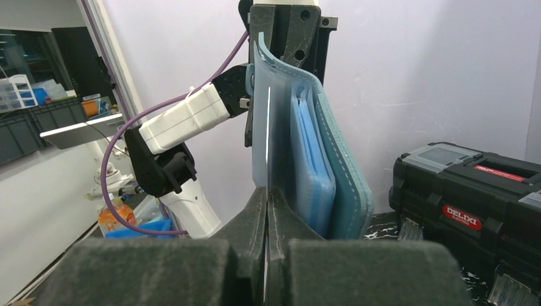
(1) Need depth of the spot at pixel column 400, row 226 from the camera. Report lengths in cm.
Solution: 70.7 centimeters
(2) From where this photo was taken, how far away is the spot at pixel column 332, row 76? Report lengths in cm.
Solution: 72.0 centimeters
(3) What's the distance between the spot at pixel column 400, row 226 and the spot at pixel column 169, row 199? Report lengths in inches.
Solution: 22.4 inches
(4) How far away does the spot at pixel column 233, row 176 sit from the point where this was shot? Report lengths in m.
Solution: 0.838 meters
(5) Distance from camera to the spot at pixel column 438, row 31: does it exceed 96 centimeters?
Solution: no
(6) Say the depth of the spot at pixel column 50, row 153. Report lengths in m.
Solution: 2.422 meters
